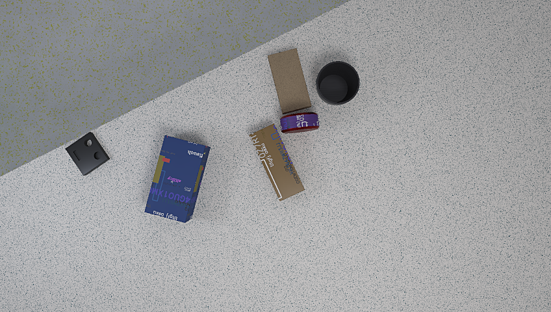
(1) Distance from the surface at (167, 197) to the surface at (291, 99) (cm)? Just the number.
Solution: 34.6
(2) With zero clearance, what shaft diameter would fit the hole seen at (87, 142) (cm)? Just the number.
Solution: 1.7
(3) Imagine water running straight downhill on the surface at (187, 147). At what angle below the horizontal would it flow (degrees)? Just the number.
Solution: 0
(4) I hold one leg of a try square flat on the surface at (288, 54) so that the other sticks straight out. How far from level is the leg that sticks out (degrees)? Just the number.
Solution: 90
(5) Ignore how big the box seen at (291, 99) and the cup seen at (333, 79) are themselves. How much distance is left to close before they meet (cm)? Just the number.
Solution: 2.0
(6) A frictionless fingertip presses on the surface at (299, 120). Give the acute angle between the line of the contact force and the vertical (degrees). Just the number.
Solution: 2
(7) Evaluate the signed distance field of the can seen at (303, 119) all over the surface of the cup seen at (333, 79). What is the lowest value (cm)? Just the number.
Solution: 3.1
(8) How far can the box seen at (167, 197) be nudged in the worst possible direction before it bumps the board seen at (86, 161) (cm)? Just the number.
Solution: 12.8
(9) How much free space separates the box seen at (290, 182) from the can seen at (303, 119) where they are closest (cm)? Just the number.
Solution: 0.7
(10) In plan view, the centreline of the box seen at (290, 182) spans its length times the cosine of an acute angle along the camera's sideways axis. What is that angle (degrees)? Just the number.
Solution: 65
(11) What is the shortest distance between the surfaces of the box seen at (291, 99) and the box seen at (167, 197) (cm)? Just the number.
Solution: 18.3
